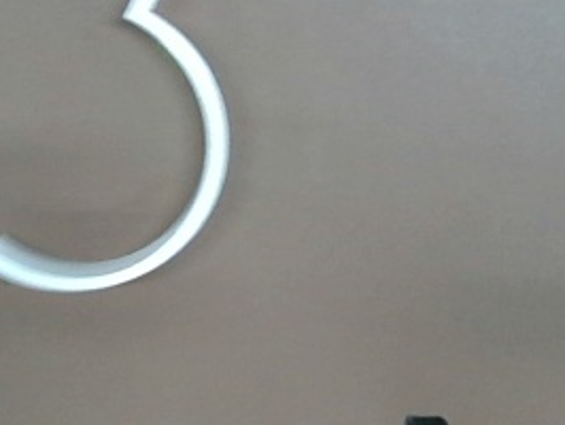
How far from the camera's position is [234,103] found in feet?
1.480

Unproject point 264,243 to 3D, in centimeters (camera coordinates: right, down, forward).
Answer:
(-1.1, 1.7, 47.1)

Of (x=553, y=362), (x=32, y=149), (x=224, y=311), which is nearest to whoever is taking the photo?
(x=32, y=149)

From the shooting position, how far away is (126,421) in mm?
485

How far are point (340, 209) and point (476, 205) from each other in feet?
0.257

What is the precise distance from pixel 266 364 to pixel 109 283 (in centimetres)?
10.5

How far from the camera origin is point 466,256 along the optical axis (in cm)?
48.8

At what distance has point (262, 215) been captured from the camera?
1.534 ft

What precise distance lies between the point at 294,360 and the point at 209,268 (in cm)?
7.4

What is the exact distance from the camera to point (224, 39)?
443mm

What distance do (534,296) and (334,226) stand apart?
12.6 cm

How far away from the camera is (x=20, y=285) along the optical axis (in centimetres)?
45.8

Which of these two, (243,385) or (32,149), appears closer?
(32,149)

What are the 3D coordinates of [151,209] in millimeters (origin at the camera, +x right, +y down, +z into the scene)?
(-73, -2, 458)

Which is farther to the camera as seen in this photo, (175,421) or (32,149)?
(175,421)

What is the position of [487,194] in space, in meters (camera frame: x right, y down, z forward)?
(0.116, -0.011, 0.481)

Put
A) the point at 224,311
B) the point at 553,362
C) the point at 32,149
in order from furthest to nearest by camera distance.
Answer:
the point at 553,362, the point at 224,311, the point at 32,149

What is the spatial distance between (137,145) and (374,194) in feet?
0.448

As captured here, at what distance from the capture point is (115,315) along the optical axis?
1.541ft

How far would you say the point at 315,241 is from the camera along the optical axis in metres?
0.475

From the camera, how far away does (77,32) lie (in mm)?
431

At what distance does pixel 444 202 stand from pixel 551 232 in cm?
6.6
